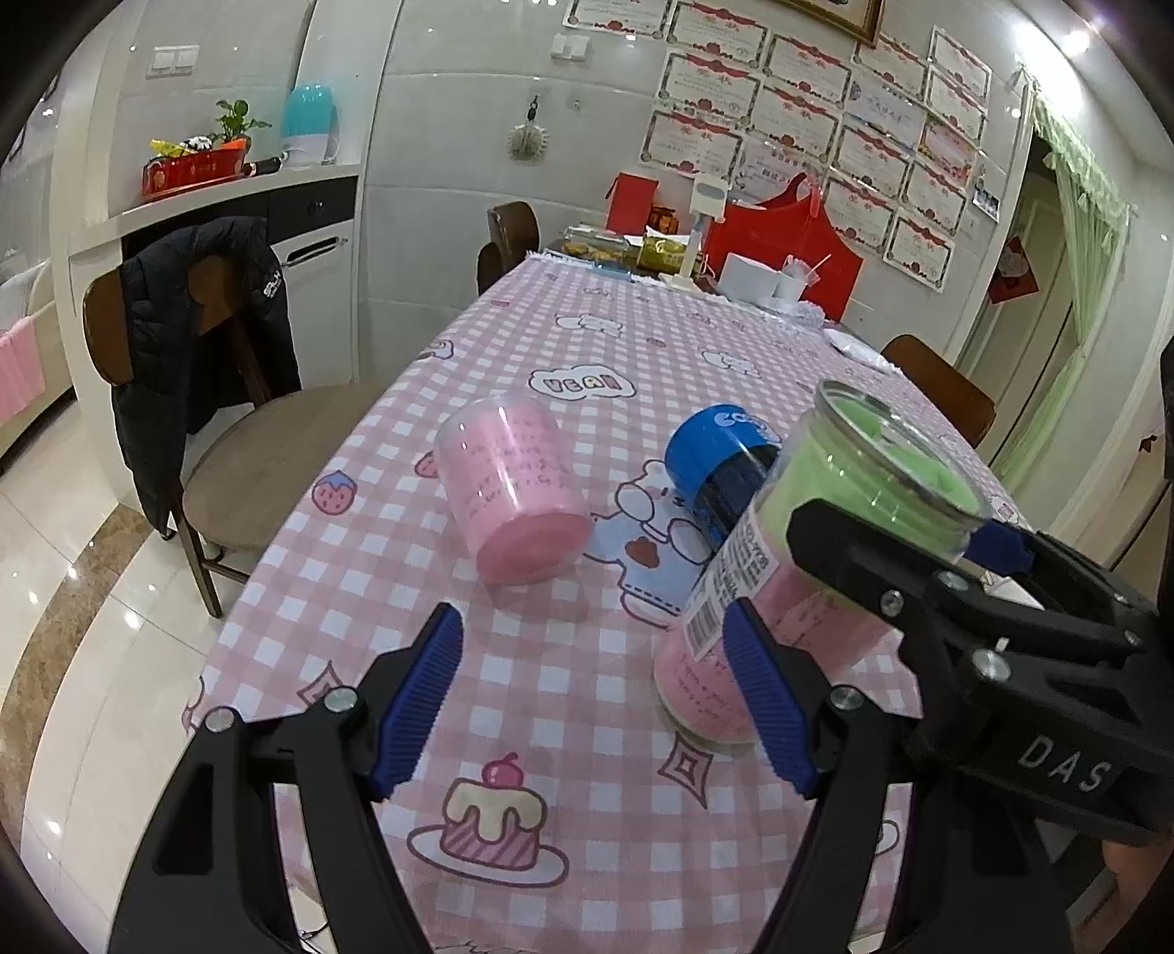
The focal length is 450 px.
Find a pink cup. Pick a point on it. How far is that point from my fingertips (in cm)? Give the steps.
Where the fingertips would meet: at (589, 608), depth ~ 13.1 cm
Pink cup: at (515, 498), depth ~ 18.1 cm
Ahead = object depth - fingertip depth = 18.1 - 13.1 = 5.0 cm
Right of the fingertips ~ -3.0 cm
Down from the fingertips ~ -3.2 cm
Distance = sqrt(ahead**2 + right**2 + down**2) = sqrt(5.0**2 + (-3.0)**2 + (-3.2)**2) = 6.7 cm
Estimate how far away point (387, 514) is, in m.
0.222
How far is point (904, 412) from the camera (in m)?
0.602
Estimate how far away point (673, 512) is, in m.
0.277
